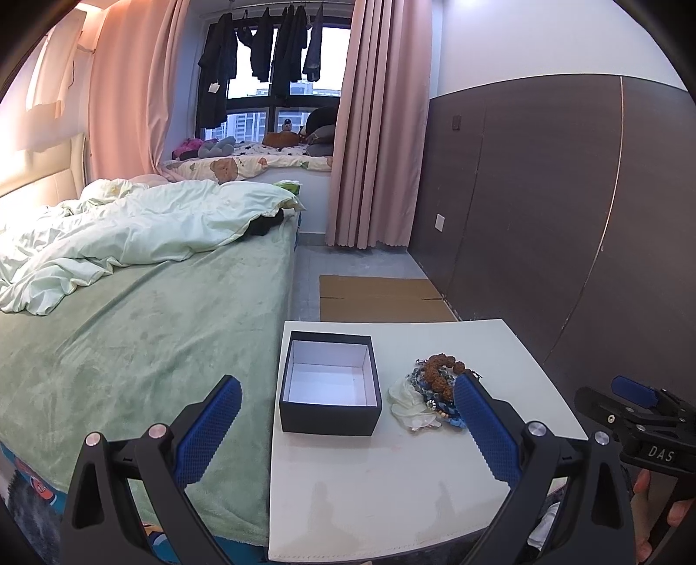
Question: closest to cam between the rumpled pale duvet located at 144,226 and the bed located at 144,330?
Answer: The bed is closer to the camera.

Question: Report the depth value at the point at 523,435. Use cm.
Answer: Its depth is about 6.2 centimeters.

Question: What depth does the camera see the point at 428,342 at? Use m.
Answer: Maybe 0.443 meters.

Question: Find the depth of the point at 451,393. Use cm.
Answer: It's 31.2 centimeters away.

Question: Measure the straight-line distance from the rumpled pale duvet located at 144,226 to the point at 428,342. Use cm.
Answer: roughly 78.6 centimeters

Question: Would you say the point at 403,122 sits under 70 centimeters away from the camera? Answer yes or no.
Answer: No.

